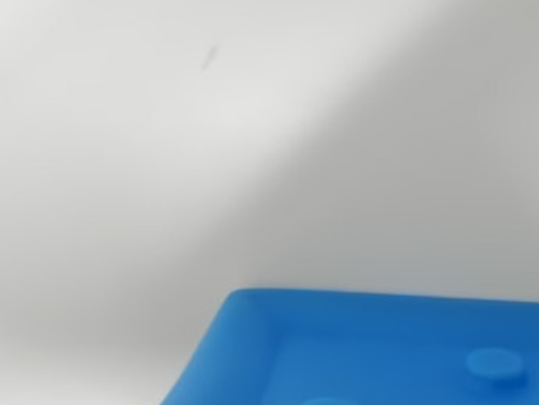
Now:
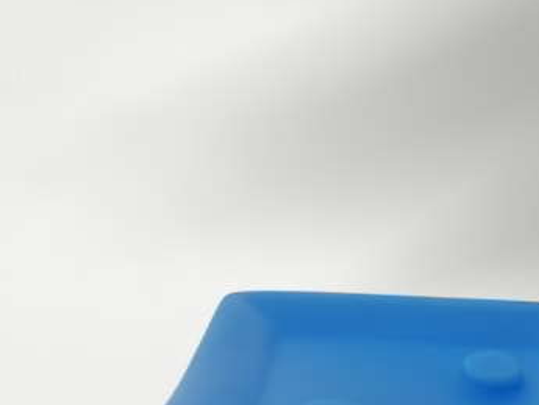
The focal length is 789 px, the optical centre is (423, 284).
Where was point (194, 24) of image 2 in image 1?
out of view
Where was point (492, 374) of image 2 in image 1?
moved
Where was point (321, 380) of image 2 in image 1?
moved
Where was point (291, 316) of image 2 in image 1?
moved
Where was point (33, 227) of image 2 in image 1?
out of view
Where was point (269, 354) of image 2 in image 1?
moved
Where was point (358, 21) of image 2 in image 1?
out of view
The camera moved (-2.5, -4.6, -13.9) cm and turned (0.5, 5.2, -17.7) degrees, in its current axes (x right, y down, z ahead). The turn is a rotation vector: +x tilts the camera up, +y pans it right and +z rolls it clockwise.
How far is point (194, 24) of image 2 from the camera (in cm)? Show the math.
Match in image 1: out of view, so can't triangulate
Depth ≈ 21.7 cm
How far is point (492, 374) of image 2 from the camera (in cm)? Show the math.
Match in image 1: it moved, so can't triangulate
Depth ≈ 9.0 cm
